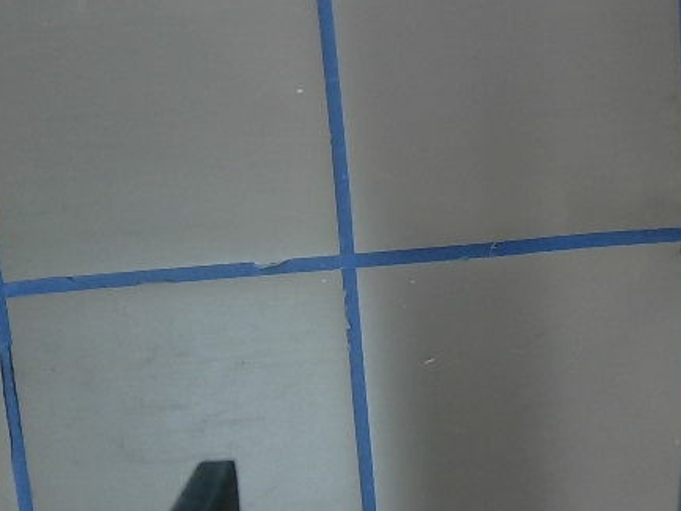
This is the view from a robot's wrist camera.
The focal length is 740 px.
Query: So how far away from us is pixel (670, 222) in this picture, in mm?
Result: 487mm
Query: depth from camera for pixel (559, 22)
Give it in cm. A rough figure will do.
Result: 49cm
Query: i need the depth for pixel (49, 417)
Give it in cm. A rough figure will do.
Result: 52cm
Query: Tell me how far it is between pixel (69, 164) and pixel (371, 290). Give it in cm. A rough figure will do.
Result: 22cm
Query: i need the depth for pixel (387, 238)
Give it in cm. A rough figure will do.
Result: 50cm
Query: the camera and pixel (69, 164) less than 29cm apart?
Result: no
